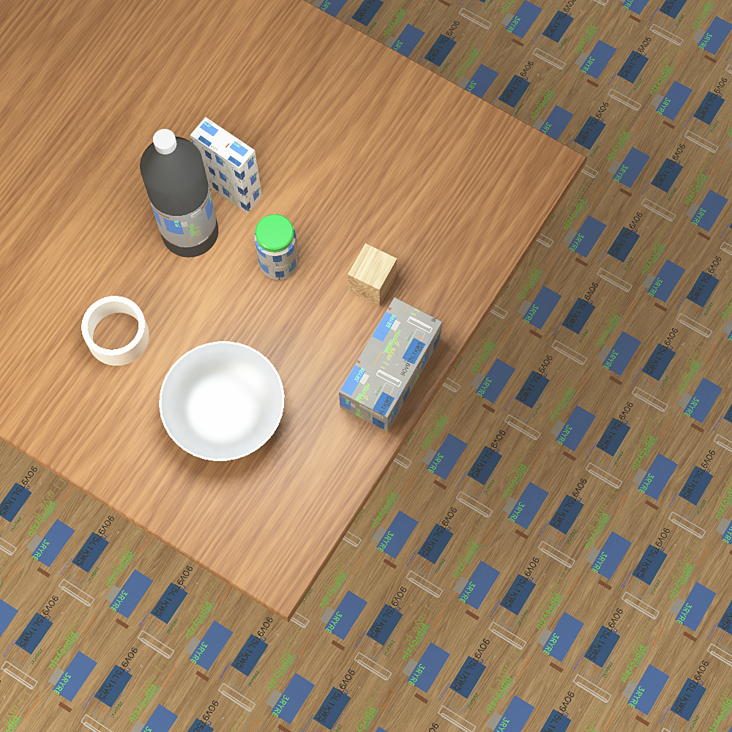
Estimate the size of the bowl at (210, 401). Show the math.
Actual size ≈ 18.0 cm
Endpoints: (159, 401), (283, 401)
Apparent size = 283 − 159 = 124 px
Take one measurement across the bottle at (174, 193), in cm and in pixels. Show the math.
Actual size ≈ 8.6 cm
Endpoints: (150, 202), (207, 183)
Apparent size = √((207 − 150)² + (202 − 183)²) = 60 px
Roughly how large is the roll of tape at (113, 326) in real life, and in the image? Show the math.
Actual size ≈ 10.3 cm
Endpoints: (100, 299), (131, 361)
Apparent size = √((131 − 100)² + (361 − 299)²) = 69 px
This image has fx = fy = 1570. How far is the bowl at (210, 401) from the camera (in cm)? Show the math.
Distance = focal length × actual size / apparent size = 1570 × 18.0 / 124 = 227.9 cm
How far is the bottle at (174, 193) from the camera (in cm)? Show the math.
Distance = focal length × actual size / apparent size = 1570 × 8.6 / 60 = 225.0 cm
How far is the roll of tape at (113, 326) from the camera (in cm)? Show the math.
Distance = focal length × actual size / apparent size = 1570 × 10.3 / 69 = 234.4 cm
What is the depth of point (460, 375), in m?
3.052
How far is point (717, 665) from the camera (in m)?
2.872
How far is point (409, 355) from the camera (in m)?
2.268
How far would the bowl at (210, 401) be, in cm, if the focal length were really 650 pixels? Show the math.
Distance = focal length × actual size / apparent size = 650 × 18.0 / 124 = 94.4 cm
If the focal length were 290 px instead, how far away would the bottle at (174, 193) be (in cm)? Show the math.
Distance = focal length × actual size / apparent size = 290 × 8.6 / 60 = 41.6 cm
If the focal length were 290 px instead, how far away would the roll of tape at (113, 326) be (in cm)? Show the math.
Distance = focal length × actual size / apparent size = 290 × 10.3 / 69 = 43.3 cm
